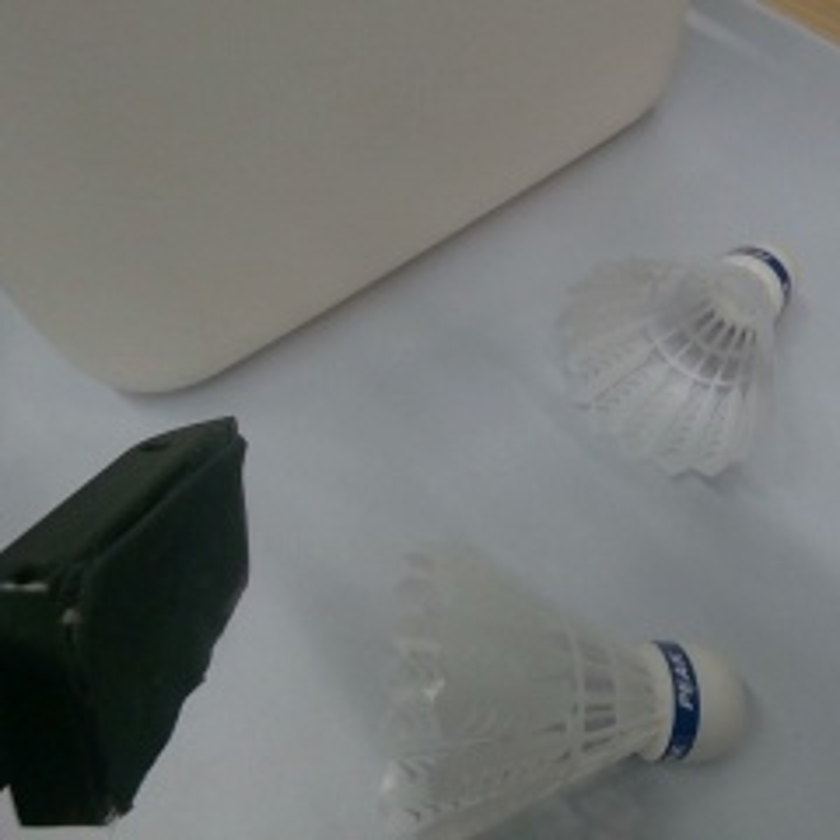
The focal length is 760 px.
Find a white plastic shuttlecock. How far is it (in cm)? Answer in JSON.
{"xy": [533, 701], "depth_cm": 14.4}
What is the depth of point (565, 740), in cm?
14.7
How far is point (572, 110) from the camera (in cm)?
25.1
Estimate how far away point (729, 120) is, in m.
0.303
